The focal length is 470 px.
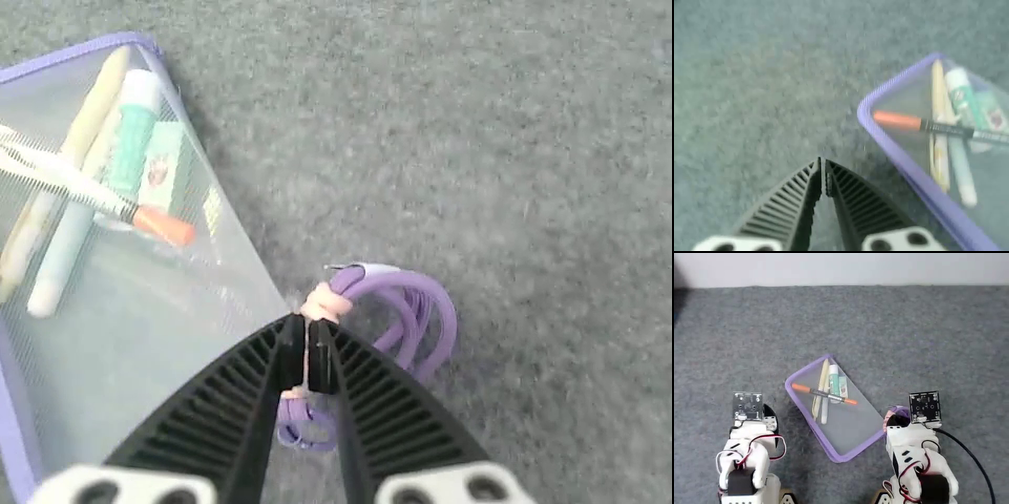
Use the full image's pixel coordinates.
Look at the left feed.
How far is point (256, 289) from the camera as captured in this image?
8.64 inches

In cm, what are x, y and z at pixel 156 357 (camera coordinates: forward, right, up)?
(20.6, -8.2, -4.5)

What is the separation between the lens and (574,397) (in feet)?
0.661

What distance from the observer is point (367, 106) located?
0.266 metres

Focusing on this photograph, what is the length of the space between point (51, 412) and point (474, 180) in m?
0.221

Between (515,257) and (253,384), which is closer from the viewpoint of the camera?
(253,384)

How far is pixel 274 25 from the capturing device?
0.954 feet

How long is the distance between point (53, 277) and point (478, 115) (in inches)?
9.10

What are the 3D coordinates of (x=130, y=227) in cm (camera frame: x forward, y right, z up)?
(23.2, -10.5, 1.2)

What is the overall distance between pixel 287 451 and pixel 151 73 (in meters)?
0.203

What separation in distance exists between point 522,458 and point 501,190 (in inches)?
4.98

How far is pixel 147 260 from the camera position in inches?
8.86

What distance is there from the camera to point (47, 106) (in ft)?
0.861

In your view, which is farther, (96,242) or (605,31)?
(605,31)

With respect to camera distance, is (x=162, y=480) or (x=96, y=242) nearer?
(x=162, y=480)

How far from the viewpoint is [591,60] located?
0.282 meters

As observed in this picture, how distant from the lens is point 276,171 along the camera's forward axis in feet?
0.808
